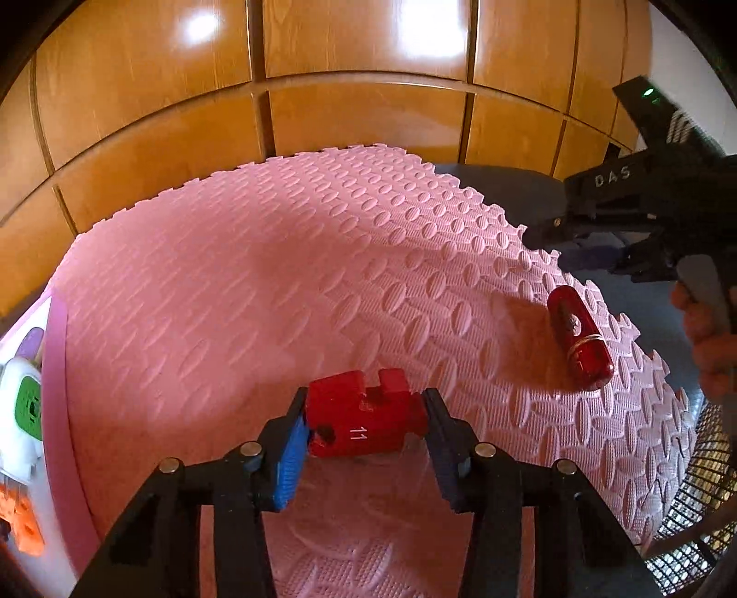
Grasp planning: width of the red puzzle-shaped block? Report lengths in centimetres. No need to be exact.
Answer:
The width of the red puzzle-shaped block is 4cm.
How far would I have to move to get from the pink foam mat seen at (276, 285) to the glossy red cylinder seen at (580, 337) in a straight line? Report lengths in centimetres. No need to be exact.
Answer:
From the pink foam mat to the glossy red cylinder it is 20cm.
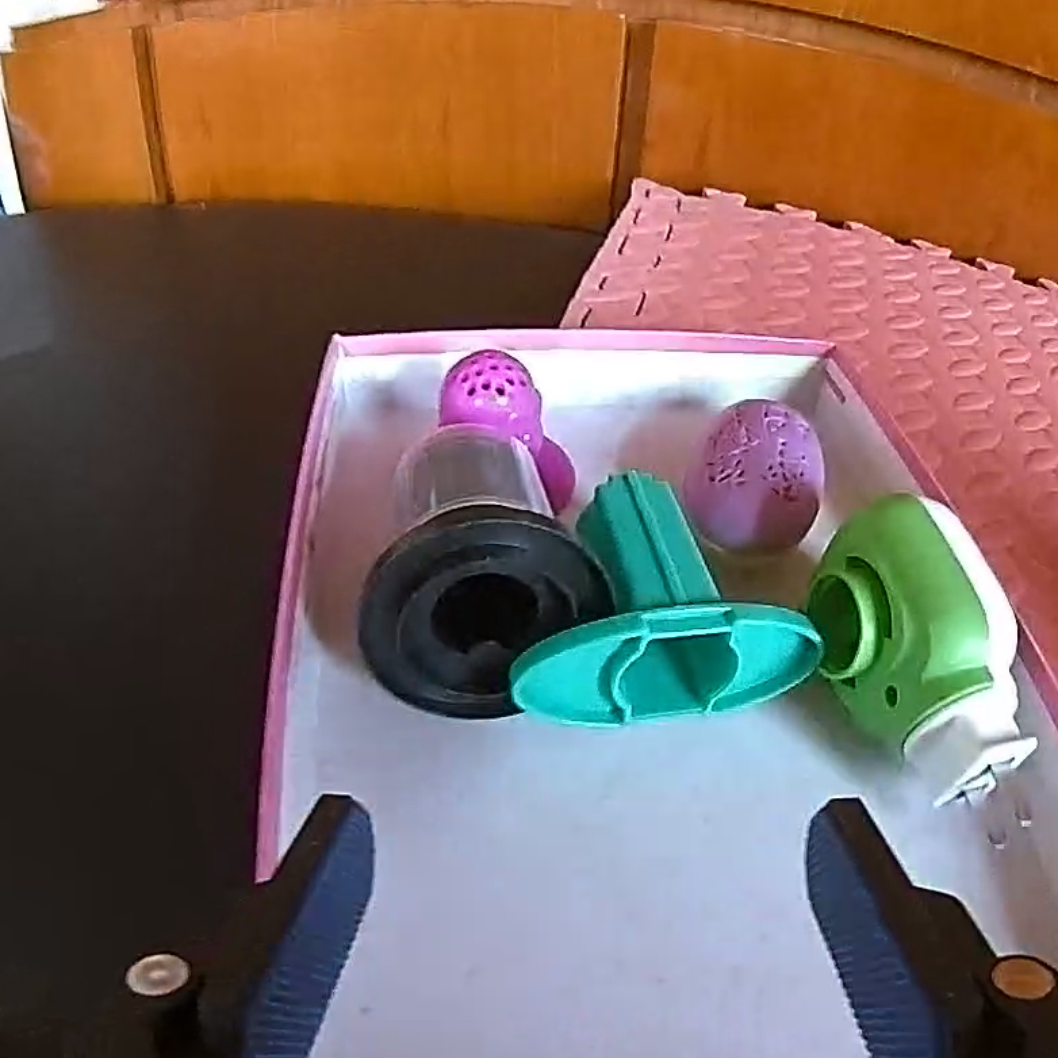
Grasp planning: width of the purple egg? Report lengths in centimetres. No need to be exact.
Answer:
The width of the purple egg is 4cm.
How far would I have to move to get from the purple egg seen at (756, 471) to the pink-rimmed box seen at (290, 674) in a straight line? Report lengths in centimetres. No need to be exact.
Answer:
From the purple egg to the pink-rimmed box it is 14cm.
